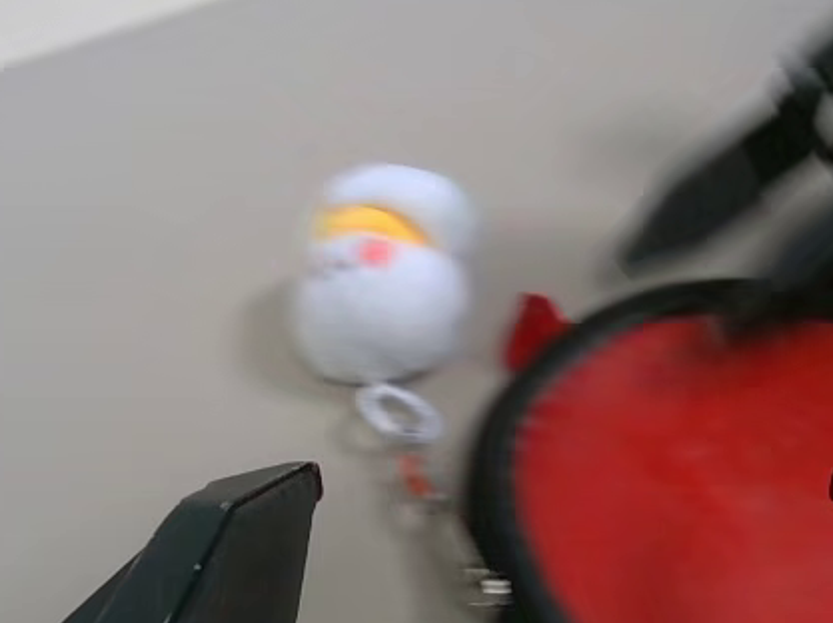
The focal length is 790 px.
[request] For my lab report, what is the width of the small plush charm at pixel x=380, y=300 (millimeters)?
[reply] 46 millimeters
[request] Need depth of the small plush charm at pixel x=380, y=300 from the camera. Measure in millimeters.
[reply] 205 millimeters
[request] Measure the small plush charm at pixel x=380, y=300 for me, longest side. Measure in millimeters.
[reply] 65 millimeters
